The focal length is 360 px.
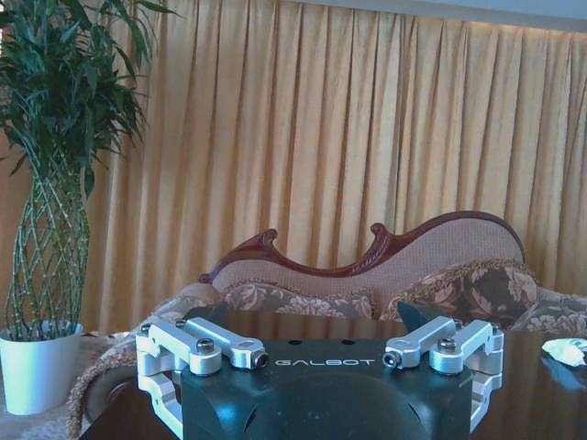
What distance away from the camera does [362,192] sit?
2375mm

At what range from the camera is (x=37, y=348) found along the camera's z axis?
1579 millimetres

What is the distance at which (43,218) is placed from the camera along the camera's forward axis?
65.34 inches

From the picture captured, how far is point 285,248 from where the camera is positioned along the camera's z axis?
7.908 feet

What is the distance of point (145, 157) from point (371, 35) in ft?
5.503

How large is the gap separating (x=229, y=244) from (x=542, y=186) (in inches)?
86.16

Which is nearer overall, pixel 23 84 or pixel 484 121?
pixel 23 84

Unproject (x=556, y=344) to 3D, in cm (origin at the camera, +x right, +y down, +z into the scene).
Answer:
(42.6, 19.5, 58.1)

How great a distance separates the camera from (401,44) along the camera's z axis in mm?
2352

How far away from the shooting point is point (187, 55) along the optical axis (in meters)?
2.324

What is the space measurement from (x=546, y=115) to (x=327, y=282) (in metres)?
1.988

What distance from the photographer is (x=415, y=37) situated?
2398mm

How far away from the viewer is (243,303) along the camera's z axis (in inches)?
60.93

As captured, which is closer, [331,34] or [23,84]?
[23,84]

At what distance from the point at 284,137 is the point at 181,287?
1205 mm

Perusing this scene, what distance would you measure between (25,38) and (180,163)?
1.010 meters

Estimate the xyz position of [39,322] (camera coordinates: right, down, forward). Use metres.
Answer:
(-1.247, 0.481, 1.755)

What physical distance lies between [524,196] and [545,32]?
112.5 cm

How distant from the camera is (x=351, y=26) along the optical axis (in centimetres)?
236.3

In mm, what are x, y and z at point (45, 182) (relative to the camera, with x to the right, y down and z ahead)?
(-1131, -188, 1628)
